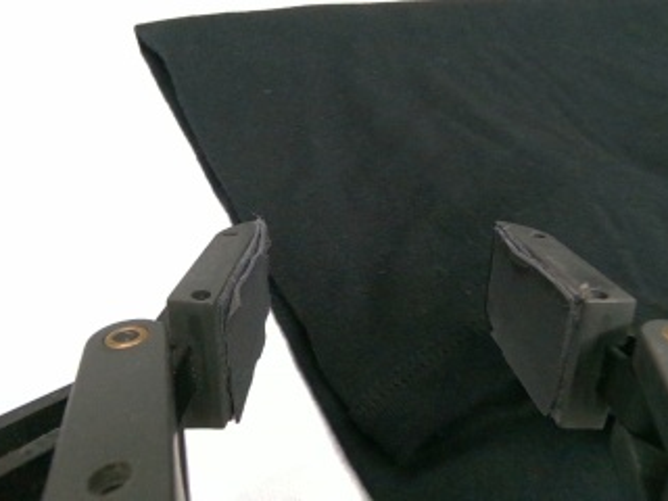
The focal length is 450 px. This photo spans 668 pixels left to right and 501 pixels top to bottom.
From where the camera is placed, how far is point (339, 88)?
7.44 inches

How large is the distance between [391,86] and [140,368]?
16.8cm

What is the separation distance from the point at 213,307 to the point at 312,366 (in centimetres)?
5.5

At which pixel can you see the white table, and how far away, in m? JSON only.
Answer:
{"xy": [32, 157], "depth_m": 0.139}

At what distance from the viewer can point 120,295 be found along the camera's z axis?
12.1 centimetres

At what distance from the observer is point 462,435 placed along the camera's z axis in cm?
10.1

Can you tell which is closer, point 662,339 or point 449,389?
point 662,339

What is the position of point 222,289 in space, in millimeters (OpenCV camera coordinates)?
(-19, 6, 76)

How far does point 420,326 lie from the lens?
0.424 ft

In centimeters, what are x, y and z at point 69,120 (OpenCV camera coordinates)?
(-8.7, -4.3, 15.1)

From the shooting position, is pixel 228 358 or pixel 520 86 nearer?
pixel 228 358

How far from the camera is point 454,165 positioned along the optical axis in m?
0.170

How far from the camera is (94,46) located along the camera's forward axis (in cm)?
17.5

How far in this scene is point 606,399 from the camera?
7.3 cm

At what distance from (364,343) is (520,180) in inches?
3.74

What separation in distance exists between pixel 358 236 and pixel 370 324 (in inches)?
1.20

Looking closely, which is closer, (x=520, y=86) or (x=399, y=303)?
(x=399, y=303)

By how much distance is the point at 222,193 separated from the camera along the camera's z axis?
148 millimetres
